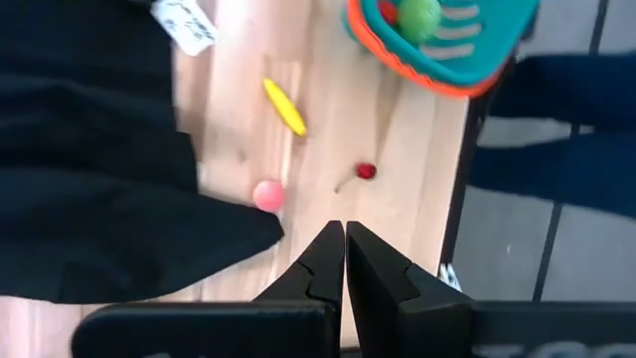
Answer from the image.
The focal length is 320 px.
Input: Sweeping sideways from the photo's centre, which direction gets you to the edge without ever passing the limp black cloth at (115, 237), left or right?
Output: right
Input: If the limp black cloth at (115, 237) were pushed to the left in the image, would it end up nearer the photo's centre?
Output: no
